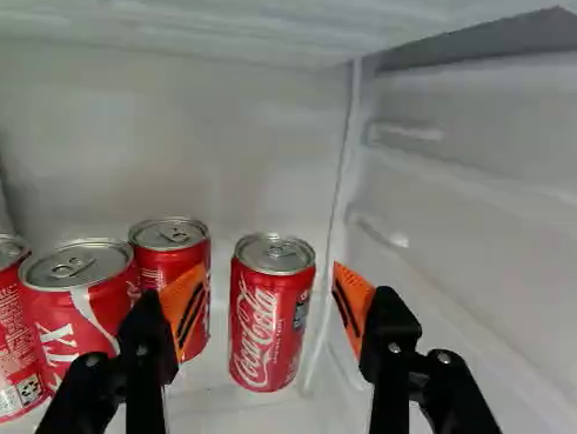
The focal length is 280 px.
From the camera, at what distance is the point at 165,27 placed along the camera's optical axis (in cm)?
14.4

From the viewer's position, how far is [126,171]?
0.235m

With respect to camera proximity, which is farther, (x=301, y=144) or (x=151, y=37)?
(x=301, y=144)

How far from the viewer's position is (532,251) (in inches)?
5.75

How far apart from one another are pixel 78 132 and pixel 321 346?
351 mm

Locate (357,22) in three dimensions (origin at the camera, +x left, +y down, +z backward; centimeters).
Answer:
(-2.9, -8.1, -12.0)

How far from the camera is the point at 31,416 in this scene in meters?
0.160

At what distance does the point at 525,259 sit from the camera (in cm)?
14.9

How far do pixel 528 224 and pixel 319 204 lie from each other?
17.8 centimetres

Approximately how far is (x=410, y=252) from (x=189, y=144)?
206mm

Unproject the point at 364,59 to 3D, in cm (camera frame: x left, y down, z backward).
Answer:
(-6.9, -14.3, -26.1)

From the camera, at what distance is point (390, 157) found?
25.0 cm

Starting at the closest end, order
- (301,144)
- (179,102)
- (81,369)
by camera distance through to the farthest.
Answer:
(81,369) → (179,102) → (301,144)

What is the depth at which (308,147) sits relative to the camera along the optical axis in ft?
0.907

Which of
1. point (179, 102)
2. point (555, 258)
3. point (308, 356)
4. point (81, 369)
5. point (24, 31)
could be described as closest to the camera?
point (81, 369)

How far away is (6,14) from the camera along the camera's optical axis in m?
0.127

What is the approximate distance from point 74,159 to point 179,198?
0.089 m

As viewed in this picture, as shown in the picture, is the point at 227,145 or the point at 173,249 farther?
the point at 227,145

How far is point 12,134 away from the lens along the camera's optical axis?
20.1 centimetres

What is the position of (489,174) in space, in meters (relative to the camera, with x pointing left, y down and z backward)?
(-0.115, -0.024, -0.168)

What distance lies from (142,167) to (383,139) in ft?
0.708

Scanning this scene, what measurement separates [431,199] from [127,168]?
0.806 feet
